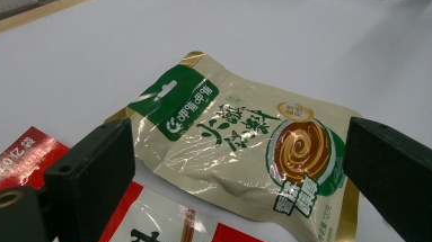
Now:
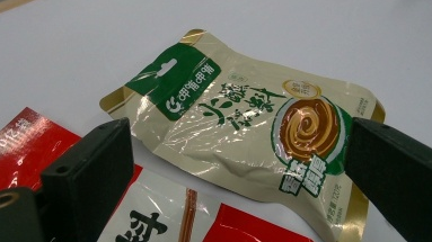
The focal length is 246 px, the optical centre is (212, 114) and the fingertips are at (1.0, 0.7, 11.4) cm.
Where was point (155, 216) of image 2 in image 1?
[155, 235]
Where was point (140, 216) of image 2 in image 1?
[141, 235]
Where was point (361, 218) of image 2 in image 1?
[350, 238]
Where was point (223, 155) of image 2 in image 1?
[220, 176]
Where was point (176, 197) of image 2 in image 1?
[175, 216]
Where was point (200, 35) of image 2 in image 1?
[199, 57]
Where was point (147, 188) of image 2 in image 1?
[147, 207]
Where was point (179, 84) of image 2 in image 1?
[179, 105]
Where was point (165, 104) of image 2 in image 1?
[165, 125]
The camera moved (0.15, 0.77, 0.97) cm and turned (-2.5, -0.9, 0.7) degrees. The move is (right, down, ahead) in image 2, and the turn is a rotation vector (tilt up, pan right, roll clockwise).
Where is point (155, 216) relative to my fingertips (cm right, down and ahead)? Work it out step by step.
Match in image 1: (155, 235)
Lens distortion: small
Corrected for the turn = (155, 235) rotated by (2.5, 0.9, -0.7) degrees = (162, 222)
Shift in x = 162 − 155 = 7 px, too small to triangulate
Depth by eye ≈ 13.8 cm
Right of the camera = (x − centre x) × depth / focal length = (155 − 212) × 13.8 / 246 = -3.2 cm
Down from the camera = (y − centre y) × depth / focal length = (216 − 114) × 13.8 / 246 = 5.7 cm
From the fingertips = (right, down, depth) − fingertips = (-3.2, 5.7, 13.8) − (1.0, 0.7, 11.4) = (-4.2, 5.0, 2.4) cm
If I closed now, would that point be between the fingertips? no
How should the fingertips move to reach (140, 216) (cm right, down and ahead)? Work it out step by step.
Match in image 1: (141, 235)
Lens distortion: small
Corrected for the turn = (141, 235) rotated by (2.5, 0.9, -0.7) degrees = (148, 222)
Shift in x = 148 − 140 = 8 px, too small to triangulate
Depth by eye ≈ 14.0 cm
Right of the camera = (x − centre x) × depth / focal length = (140 − 212) × 14.0 / 246 = -4.1 cm
Down from the camera = (y − centre y) × depth / focal length = (216 − 114) × 14.0 / 246 = 5.8 cm
From the fingertips = (right, down, depth) − fingertips = (-4.1, 5.8, 14.0) − (1.0, 0.7, 11.4) = (-5.1, 5.1, 2.6) cm
If I closed now, would that point be between the fingertips? no
